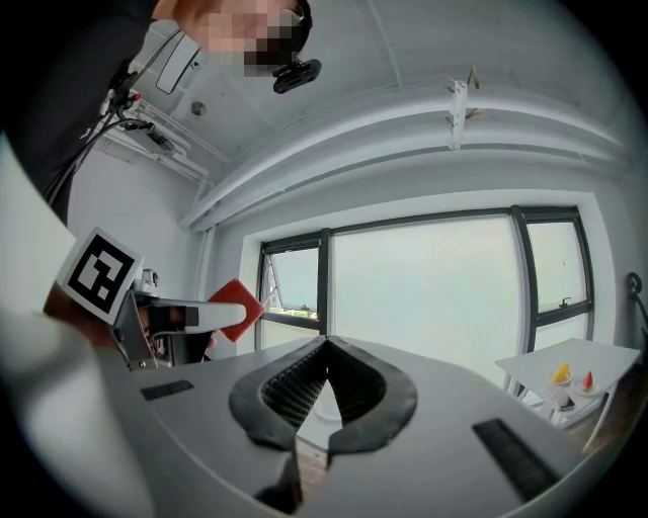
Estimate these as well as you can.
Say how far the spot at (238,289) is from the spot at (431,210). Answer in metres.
approx. 1.24 meters
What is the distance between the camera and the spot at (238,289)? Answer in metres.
approx. 0.18 meters
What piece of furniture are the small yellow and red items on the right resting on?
A white table
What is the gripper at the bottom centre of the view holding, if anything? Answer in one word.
Nothing
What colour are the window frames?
Dark grey or black
